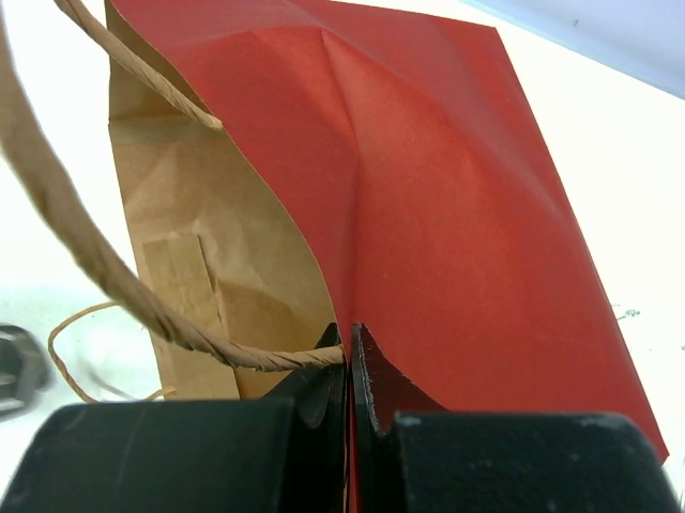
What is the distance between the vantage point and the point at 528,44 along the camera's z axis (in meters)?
0.439

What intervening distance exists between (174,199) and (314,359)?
0.871 ft

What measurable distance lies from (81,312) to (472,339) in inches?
11.99

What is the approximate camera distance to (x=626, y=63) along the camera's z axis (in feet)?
1.491

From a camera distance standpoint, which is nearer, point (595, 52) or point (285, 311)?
point (285, 311)

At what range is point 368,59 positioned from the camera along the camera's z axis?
10.15 inches

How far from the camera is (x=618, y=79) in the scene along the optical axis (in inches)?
17.29

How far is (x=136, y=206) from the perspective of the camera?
31.5 centimetres

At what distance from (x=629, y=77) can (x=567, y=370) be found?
369 mm

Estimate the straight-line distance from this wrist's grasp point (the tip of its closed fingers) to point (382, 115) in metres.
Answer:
0.150

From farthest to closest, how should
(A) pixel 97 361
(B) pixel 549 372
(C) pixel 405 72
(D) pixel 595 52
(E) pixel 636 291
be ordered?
(D) pixel 595 52
(E) pixel 636 291
(A) pixel 97 361
(C) pixel 405 72
(B) pixel 549 372

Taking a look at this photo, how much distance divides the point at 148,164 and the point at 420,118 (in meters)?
0.199

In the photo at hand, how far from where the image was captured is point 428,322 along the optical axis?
0.708ft

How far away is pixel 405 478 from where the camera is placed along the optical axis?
32mm

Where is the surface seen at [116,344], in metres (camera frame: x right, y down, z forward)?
(-0.189, 0.065, 0.335)

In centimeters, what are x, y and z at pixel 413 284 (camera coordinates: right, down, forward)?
(3.3, 1.1, 22.3)

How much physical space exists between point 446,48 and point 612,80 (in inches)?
9.65

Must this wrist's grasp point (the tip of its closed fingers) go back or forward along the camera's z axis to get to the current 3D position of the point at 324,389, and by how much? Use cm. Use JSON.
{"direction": "back", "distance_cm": 6.2}

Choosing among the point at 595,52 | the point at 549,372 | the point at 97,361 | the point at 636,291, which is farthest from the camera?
the point at 595,52

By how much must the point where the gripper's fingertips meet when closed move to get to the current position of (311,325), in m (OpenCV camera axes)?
(-0.030, 0.032, 0.187)

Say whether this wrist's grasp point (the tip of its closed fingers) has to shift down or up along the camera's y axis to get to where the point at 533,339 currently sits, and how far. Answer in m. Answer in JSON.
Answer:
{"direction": "down", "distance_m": 0.026}

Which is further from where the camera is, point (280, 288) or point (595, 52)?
point (595, 52)

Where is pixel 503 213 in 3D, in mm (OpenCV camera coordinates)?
(97, -32, 268)

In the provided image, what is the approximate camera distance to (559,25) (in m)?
0.447

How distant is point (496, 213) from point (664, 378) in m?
0.254

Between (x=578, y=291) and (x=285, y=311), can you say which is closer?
(x=578, y=291)

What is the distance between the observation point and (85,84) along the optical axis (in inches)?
15.09
